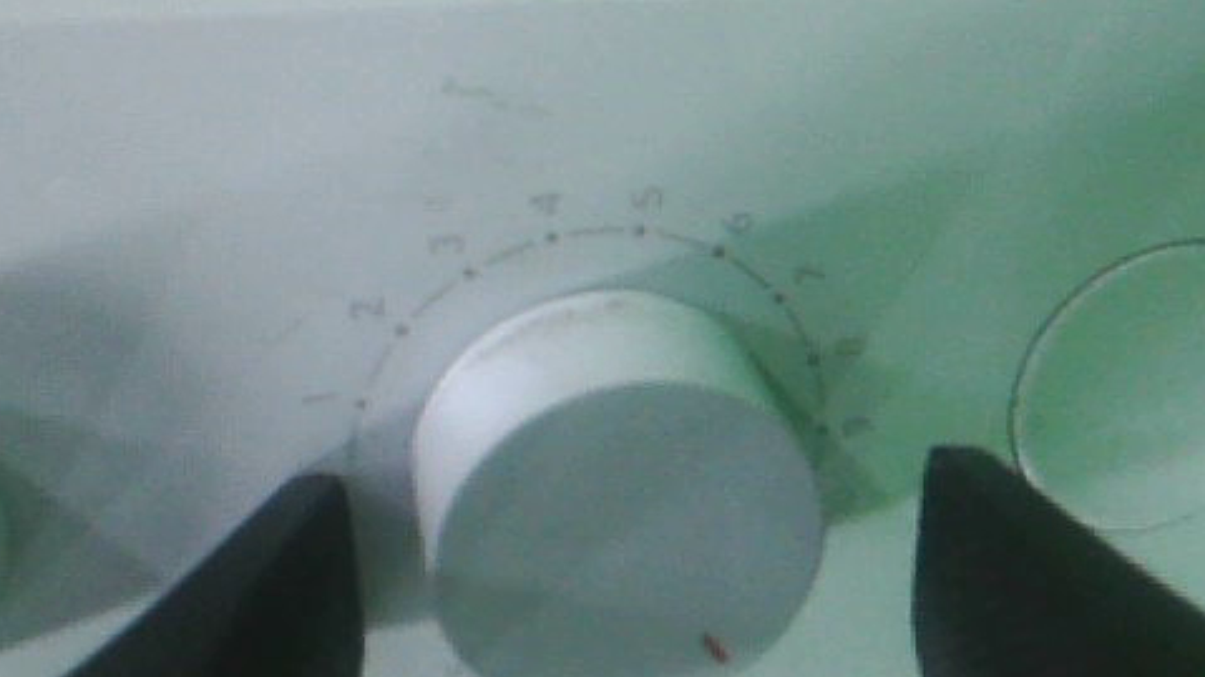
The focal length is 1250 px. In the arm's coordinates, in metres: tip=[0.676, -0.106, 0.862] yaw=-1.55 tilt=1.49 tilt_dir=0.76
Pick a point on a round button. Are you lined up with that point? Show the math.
Round button: pixel (1166, 383)
Going straight down, the gripper lands at: (606, 555)
Gap right in the image ≈ 0.002 m
Gap up in the image ≈ 0.019 m
Image right, in the arm's axes = (cos(yaw), sin(yaw)) = (cos(-1.55), sin(-1.55)) = (0.021, -1.000)
Image up, in the arm's axes = (-sin(yaw), cos(yaw)) = (1.000, 0.021)
Move = gap right × image right + gap up × image up = 0.002 × (0.021, -1.000) + 0.019 × (1.000, 0.021) = (0.019, -0.002) m
New position = tip + move = (0.676, -0.106) + (0.019, -0.002) = (0.695, -0.108) m
Length of the move = √(0.019² + (-0.002)²) = 0.019 m
Lined up (within 0.02 m)? 0.019 < 0.02, so yes
